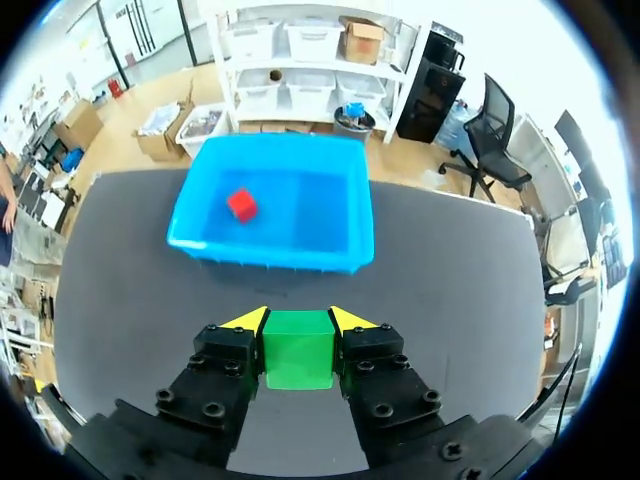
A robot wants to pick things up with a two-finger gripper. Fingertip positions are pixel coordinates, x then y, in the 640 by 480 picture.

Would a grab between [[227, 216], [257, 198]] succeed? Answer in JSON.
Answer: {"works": true}

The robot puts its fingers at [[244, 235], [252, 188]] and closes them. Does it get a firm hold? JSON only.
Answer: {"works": true}

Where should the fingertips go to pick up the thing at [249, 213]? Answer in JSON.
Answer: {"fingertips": [[228, 221], [259, 199]]}

